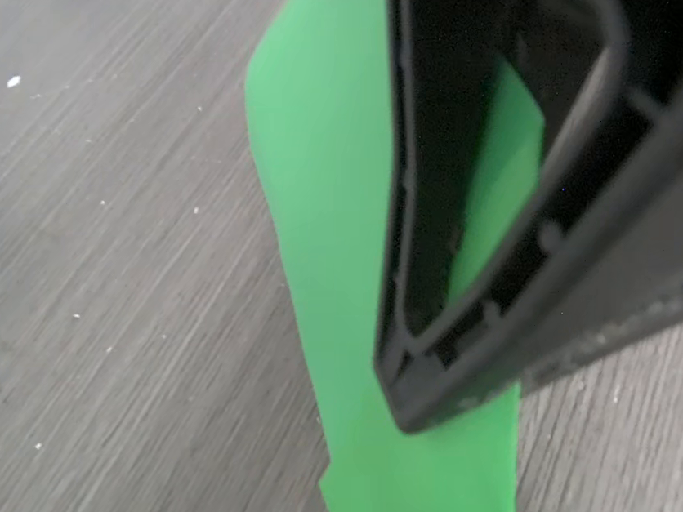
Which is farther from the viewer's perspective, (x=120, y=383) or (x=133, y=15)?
(x=133, y=15)

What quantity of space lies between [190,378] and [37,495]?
0.178 ft

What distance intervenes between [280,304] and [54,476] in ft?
0.274

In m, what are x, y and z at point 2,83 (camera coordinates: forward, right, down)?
(0.347, -0.168, -0.082)

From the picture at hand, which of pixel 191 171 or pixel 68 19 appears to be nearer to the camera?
pixel 191 171

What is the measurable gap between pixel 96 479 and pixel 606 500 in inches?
5.96

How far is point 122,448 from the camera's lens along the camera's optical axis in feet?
0.625

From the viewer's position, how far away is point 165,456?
0.182 meters

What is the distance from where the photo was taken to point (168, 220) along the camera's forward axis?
0.783 feet

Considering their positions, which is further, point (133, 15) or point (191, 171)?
point (133, 15)

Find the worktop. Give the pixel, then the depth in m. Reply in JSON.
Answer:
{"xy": [20, 327], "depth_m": 0.239}

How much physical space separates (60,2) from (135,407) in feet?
0.886

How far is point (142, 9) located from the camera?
339 millimetres

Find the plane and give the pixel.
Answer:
(426, 497)

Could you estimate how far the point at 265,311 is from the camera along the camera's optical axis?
0.641 ft

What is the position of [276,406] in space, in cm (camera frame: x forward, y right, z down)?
(17.5, -1.7, 4.3)

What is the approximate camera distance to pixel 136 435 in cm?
19.1

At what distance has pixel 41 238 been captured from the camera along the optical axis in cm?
26.4

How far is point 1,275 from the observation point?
0.855ft
